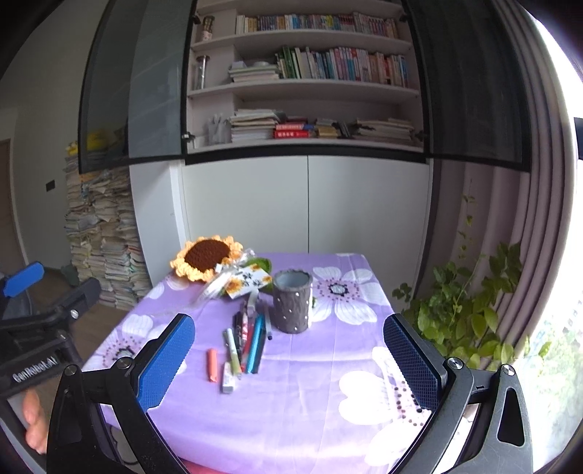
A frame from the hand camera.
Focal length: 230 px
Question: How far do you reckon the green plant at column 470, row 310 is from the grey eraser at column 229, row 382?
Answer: 67.7 cm

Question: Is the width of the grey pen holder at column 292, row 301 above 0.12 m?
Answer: no

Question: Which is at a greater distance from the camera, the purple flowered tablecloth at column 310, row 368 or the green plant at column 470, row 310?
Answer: the green plant

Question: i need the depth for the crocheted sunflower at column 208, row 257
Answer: 55.2 cm

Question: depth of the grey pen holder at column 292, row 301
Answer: 35.8 cm

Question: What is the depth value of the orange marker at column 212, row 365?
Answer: 30.0 cm

